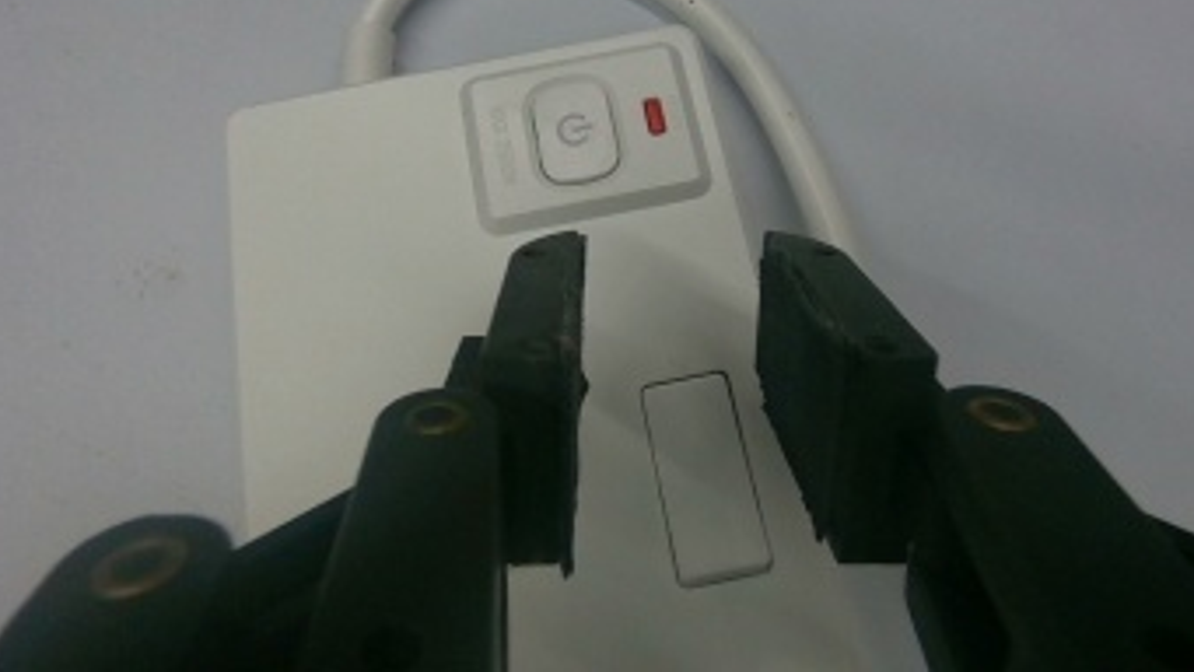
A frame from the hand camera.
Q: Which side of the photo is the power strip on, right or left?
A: left
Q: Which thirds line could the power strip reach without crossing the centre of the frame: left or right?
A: left
